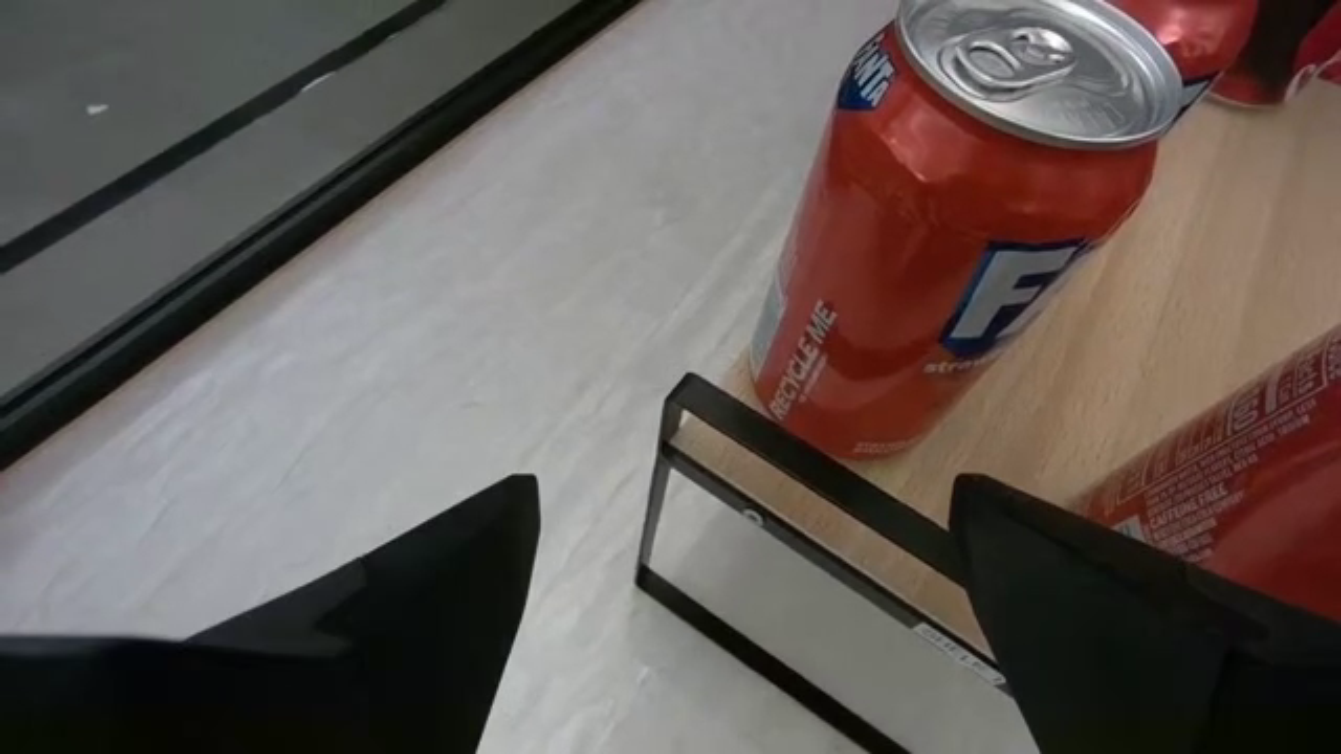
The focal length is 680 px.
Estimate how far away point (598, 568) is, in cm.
33.4
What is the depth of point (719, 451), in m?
0.207
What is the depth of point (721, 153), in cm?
50.1
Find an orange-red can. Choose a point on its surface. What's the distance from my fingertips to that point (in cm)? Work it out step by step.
Where the fingertips would meet: pixel (739, 502), depth: about 11.0 cm
Orange-red can: pixel (954, 220), depth: about 12.5 cm
Ahead = object depth - fingertip depth = 12.5 - 11.0 = 1.5 cm
Right of the fingertips: about 4.1 cm
Down from the fingertips: about -4.9 cm
Distance = sqrt(ahead^2 + right^2 + down^2) = sqrt(1.5^2 + 4.1^2 + (-4.9)^2) = 6.6 cm
